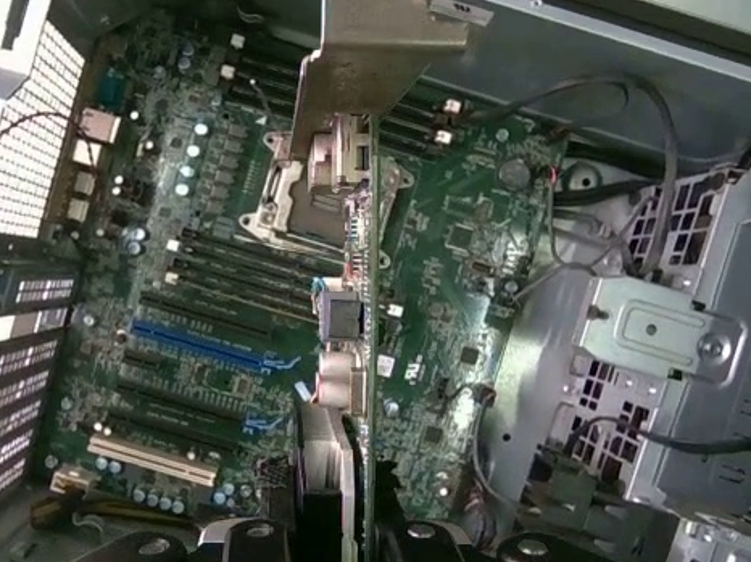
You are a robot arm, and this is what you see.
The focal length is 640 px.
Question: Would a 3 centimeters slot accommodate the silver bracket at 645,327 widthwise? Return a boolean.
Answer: False

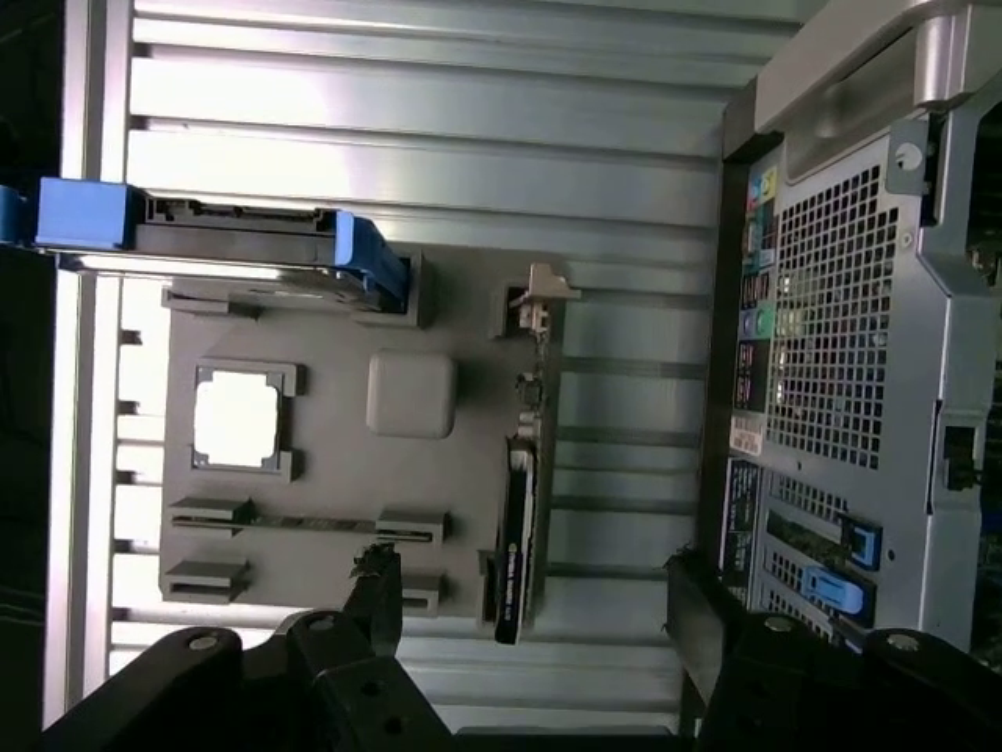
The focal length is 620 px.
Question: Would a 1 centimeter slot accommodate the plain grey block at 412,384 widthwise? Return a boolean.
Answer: False

